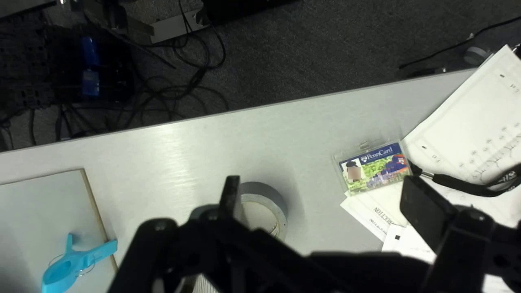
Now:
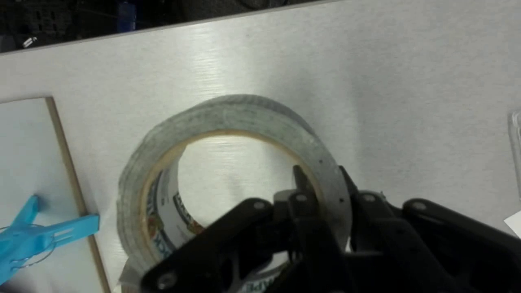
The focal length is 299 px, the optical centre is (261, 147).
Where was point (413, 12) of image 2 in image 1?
[280, 114]
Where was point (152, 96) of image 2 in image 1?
[151, 162]
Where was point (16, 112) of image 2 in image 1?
[58, 180]
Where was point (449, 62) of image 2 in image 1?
[300, 134]
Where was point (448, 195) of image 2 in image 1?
[314, 196]
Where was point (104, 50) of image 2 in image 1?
[120, 139]
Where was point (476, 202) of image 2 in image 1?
[327, 197]
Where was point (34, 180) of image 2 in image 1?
[69, 223]
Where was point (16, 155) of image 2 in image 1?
[56, 208]
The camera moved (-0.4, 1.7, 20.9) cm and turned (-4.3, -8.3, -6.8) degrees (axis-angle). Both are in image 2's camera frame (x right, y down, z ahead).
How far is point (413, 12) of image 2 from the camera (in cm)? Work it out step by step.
Same point in image 1: (280, 114)
Lens distortion: small
Corrected for the turn = (280, 114) rotated by (4.3, 8.3, 6.8) degrees = (330, 95)
Disparity in x = 330 − 413 = -83 px
Pixels from centre = 330 − 261 = 69 px
Depth = (focal length × move right − pixels from centre × move ahead) ÷ disparity = (299 × (-0.4) − 69 × 20.9) ÷ (-83) = (-119.6 − 1442.1) ÷ (-83) = -1561.7 ÷ (-83) = 18.8 cm
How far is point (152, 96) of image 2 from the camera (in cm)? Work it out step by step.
Same point in image 1: (151, 162)
Lens distortion: small
Corrected for the turn = (151, 162) rotated by (4.3, 8.3, 6.8) degrees = (198, 129)
Disparity in x = 198 − 152 = 46 px
Pixels from centre = 198 − 261 = -63 px
Depth = (focal length × move right − pixels from centre × move ahead) ÷ disparity = (299 × (-0.4) − (-63) × 20.9) ÷ 46 = (-119.6 − (-1316.7)) ÷ 46 = 1197.1 ÷ 46 = 26.0 cm
